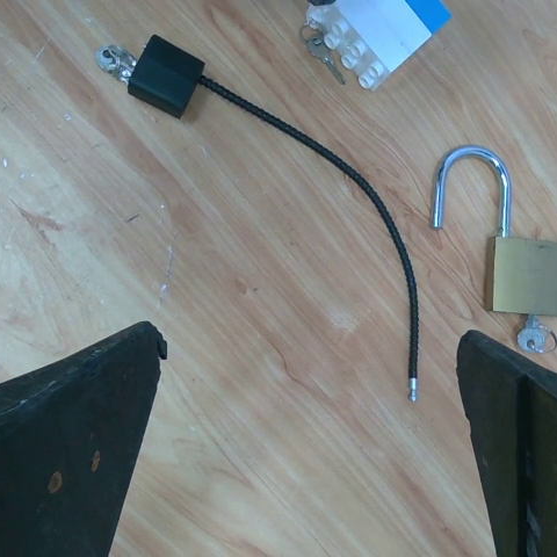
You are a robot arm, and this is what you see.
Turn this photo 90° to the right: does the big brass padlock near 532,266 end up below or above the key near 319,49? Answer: below
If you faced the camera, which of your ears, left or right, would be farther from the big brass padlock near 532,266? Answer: right
